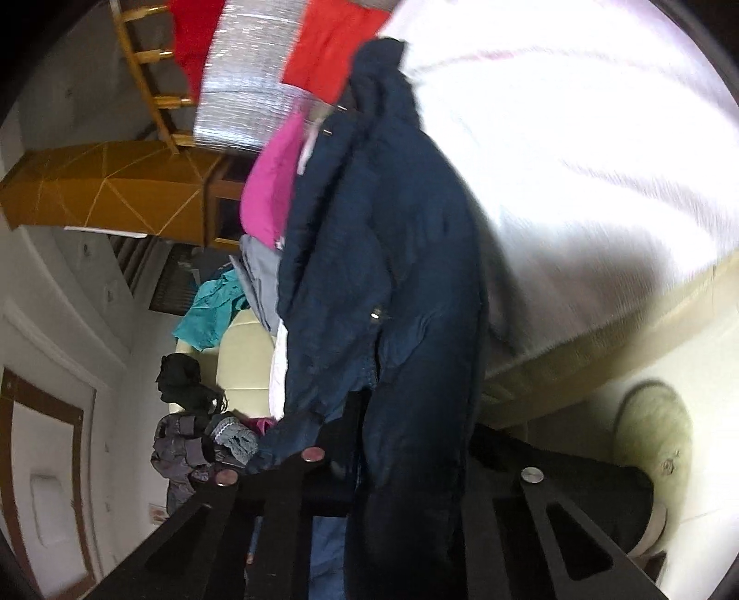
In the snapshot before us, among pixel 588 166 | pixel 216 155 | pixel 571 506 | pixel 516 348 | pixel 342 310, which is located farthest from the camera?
pixel 216 155

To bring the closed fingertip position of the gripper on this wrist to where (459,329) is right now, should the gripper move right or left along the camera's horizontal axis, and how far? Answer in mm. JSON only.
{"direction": "right", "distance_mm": 33}

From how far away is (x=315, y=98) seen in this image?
873mm

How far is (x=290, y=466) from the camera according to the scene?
0.252 ft

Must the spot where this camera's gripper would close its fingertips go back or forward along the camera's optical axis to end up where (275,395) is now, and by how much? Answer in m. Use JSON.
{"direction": "forward", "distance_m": 0.645}

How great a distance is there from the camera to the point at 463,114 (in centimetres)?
12.3

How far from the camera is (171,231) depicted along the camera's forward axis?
1.141 meters

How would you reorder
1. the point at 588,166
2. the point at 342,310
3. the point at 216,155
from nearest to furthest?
the point at 588,166, the point at 342,310, the point at 216,155

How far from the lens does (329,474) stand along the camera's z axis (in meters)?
0.077

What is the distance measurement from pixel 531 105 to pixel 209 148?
1.425 metres

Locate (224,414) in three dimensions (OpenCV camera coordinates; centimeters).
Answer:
(-49.0, 29.2, 80.3)

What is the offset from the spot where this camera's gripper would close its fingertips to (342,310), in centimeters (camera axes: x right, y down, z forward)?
(-2.7, -4.9, 10.4)

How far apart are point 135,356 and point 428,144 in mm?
4932

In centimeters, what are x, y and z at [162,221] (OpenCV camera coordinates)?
(-107.1, -52.3, 106.9)

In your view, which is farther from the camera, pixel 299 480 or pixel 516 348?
pixel 516 348

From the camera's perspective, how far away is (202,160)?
39.98 inches

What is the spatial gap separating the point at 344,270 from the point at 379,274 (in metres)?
0.055

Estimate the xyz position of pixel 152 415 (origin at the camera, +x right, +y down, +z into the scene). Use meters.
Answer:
(-3.241, 1.321, 3.060)

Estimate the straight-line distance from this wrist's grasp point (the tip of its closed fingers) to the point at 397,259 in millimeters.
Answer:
88

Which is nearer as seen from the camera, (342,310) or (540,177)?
(540,177)

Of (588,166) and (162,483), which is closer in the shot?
(588,166)

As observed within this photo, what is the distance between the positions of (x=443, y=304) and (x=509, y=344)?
4.2cm

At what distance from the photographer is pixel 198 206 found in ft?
3.425

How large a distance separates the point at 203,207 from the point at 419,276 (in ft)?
4.290

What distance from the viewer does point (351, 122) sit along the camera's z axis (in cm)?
24.1

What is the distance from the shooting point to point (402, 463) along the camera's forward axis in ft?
0.260

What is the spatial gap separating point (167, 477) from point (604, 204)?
4.238 feet
